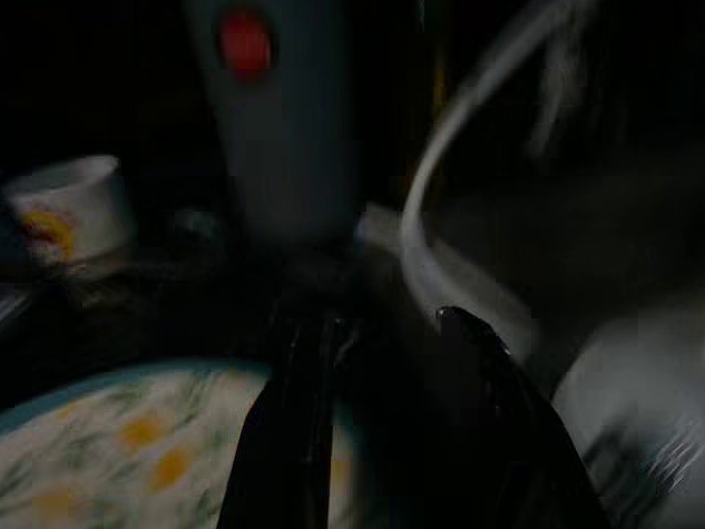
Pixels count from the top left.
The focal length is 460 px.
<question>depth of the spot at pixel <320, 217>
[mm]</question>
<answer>380 millimetres</answer>
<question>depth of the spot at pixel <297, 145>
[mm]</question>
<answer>347 millimetres</answer>
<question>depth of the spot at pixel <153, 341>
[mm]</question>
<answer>302 millimetres</answer>
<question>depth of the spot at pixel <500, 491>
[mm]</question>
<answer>68 millimetres</answer>
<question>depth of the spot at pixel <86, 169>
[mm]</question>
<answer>391 millimetres</answer>
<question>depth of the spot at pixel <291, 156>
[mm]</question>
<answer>351 millimetres</answer>
